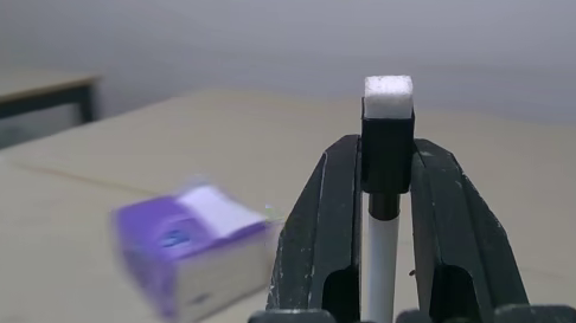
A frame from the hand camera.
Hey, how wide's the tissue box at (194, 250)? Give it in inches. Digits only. 4.6
